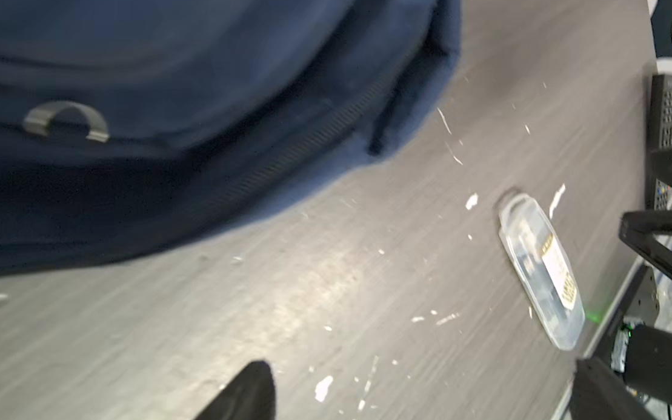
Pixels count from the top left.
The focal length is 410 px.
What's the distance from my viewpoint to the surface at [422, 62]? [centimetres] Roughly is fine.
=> 16 cm
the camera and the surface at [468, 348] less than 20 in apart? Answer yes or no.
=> yes
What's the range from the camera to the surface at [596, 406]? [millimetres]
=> 74 mm
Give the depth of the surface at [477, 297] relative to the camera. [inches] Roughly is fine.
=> 11 in
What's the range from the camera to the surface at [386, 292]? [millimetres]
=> 233 mm
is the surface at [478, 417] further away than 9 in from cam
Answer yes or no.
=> yes
